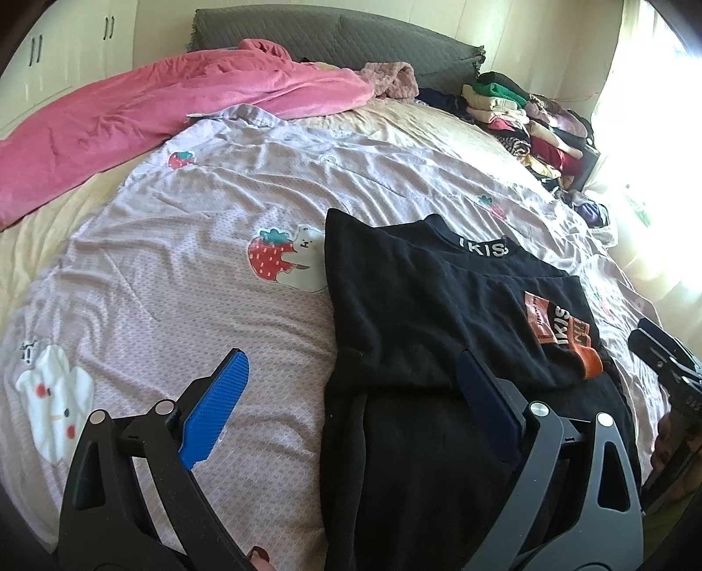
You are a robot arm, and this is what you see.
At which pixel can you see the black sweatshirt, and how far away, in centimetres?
(438, 316), 21.1 centimetres
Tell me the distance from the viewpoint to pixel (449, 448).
About 15.3 centimetres
